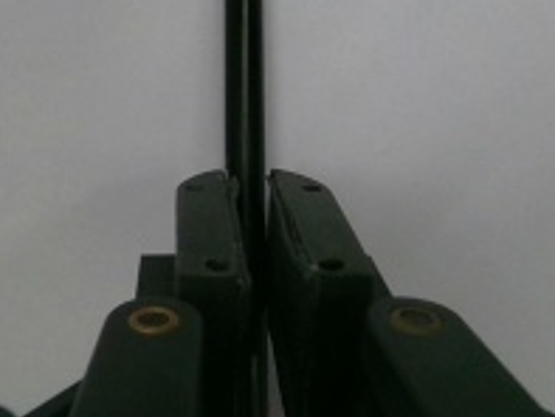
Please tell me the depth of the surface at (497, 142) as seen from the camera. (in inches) 4.7 in
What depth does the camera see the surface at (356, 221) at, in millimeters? 116 mm
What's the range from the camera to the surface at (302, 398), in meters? 0.081 m
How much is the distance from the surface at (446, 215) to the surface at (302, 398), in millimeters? 51 mm
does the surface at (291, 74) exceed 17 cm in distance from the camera No
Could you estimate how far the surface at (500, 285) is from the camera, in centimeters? 11.6 cm
